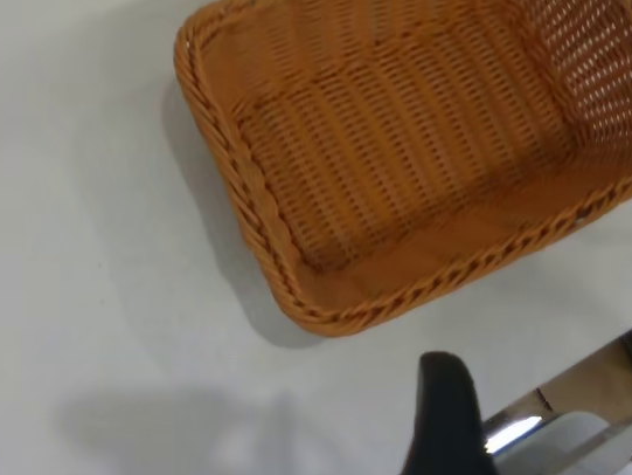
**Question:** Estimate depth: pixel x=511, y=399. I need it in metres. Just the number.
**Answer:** 0.483

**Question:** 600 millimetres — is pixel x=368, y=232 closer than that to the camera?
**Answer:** Yes.

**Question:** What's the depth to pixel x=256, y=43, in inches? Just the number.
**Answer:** 17.2

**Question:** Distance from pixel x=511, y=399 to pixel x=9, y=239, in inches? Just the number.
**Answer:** 13.3

